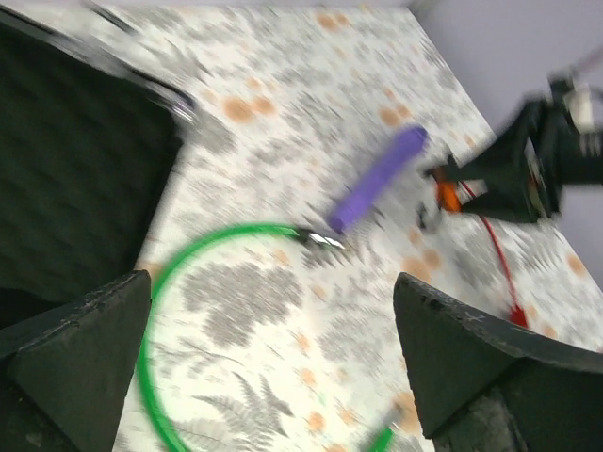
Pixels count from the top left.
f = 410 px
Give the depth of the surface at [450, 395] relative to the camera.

104 mm

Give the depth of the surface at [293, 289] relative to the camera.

447 mm

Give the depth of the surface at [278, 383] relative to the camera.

394 mm

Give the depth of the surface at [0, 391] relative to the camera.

65 mm

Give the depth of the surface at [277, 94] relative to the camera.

567 mm

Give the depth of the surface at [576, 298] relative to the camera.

679 mm

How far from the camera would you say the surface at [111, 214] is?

246 mm

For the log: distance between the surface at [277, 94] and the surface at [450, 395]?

521 mm

